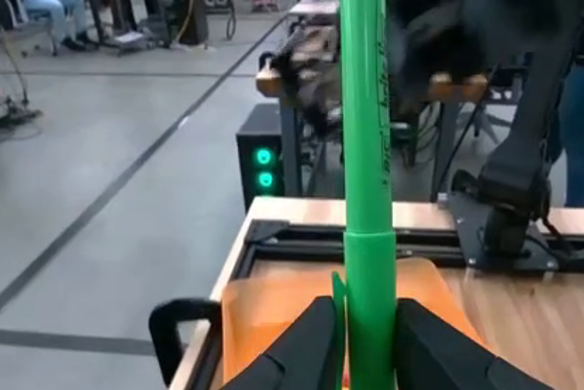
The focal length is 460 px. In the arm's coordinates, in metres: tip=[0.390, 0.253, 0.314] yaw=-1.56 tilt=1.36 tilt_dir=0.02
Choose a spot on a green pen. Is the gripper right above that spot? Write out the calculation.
Green pen: pixel (365, 196)
Where the gripper would land: (373, 321)
Gap right in the image ≈ -0.001 m
Gap up in the image ≈ 0.006 m
Image right, in the arm's axes = (cos(yaw), sin(yaw)) = (cos(-1.56), sin(-1.56)) = (0.011, -1.000)
Image up, in the arm's axes = (-sin(yaw), cos(yaw)) = (1.000, 0.011)
Move = gap right × image right + gap up × image up = -0.001 × (0.011, -1.000) + 0.006 × (1.000, 0.011) = (0.006, 0.001) m
Goal = tip + move = (0.390, 0.253) + (0.006, 0.001) = (0.396, 0.254) m
Distance to move = √(0.006² + 0.001²) = 0.006 m
Lined up (within 0.02 m)? 0.006 < 0.02, so yes
